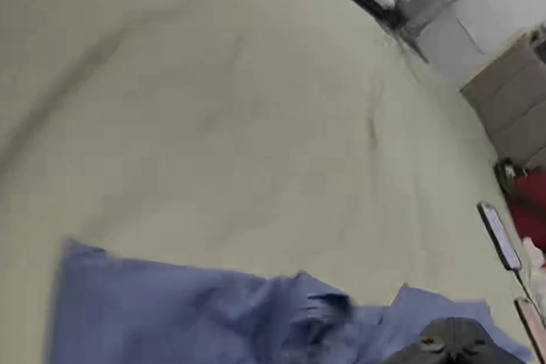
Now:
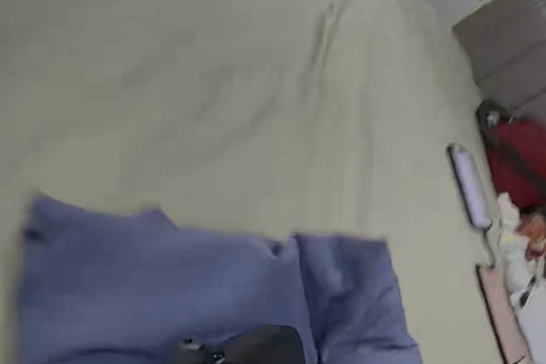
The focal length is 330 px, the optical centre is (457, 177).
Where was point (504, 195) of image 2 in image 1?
[527, 239]
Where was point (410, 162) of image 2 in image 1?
[454, 224]
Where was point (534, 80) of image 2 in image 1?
[541, 133]
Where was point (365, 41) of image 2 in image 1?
[403, 127]
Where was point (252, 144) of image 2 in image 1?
[355, 228]
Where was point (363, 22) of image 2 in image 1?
[397, 110]
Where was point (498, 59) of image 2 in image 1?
[507, 117]
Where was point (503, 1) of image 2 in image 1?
[504, 62]
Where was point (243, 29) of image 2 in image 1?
[324, 139]
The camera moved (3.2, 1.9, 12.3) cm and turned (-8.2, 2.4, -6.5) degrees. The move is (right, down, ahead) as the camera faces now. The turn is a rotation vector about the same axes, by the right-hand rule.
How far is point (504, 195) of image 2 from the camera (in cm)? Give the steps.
In image 1: (527, 239)
Lens distortion: small
Corrected for the turn = (527, 239) rotated by (8.2, -2.4, 6.5) degrees = (507, 197)
Shift in x = 507 - 504 = 3 px, too small to triangulate
Depth by eye: about 72.7 cm
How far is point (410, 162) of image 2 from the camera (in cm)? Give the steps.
In image 1: (454, 224)
Lens distortion: small
Corrected for the turn = (454, 224) rotated by (8.2, -2.4, 6.5) degrees = (438, 175)
Shift in x = 438 - 410 = 28 px
Pixels from centre = 438 - 457 = -19 px
Depth = (focal length * move right - pixels from centre * move ahead) / shift = (330 * 3.2 - (-19) * 12.3) / 28 = (1056 - (-233.7)) / 28 = 1289.7 / 28 = 46.1 cm
